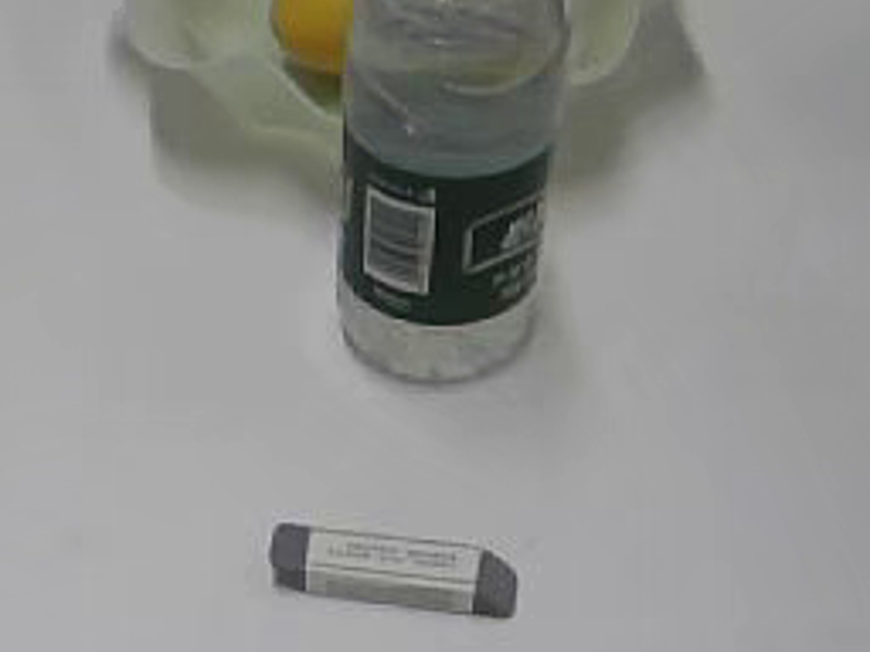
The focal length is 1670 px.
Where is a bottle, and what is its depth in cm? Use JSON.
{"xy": [453, 56], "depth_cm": 41.3}
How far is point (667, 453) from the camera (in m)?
0.472
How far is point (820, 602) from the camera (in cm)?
43.7
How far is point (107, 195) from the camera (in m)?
0.550
